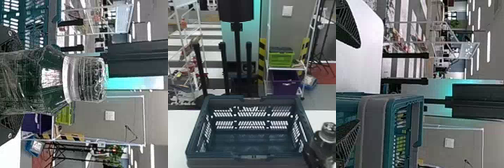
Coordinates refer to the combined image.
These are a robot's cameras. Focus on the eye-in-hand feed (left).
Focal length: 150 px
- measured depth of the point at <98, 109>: 2.15m
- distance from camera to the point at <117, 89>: 2.16m
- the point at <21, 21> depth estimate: 0.53m
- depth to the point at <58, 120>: 1.94m
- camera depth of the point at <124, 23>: 2.09m
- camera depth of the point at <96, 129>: 2.13m
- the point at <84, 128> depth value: 2.16m
